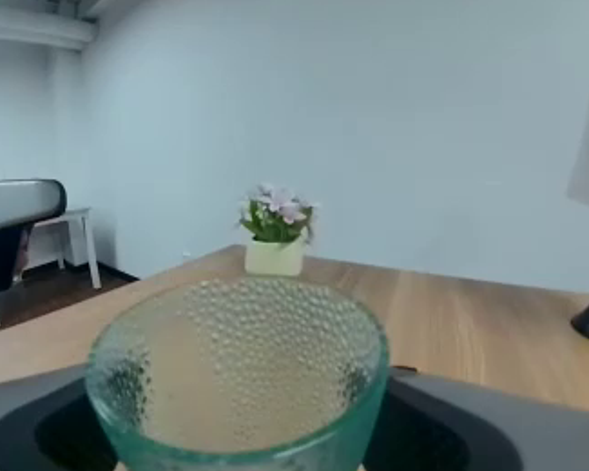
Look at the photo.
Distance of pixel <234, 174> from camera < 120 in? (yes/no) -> Yes.
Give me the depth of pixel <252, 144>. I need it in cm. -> 118.8 cm.
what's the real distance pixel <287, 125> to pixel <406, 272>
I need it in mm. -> 805 mm.
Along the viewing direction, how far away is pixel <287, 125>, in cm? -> 109.8 cm.
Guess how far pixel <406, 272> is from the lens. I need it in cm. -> 53.5 cm.
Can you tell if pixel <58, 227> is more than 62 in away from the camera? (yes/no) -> Yes.
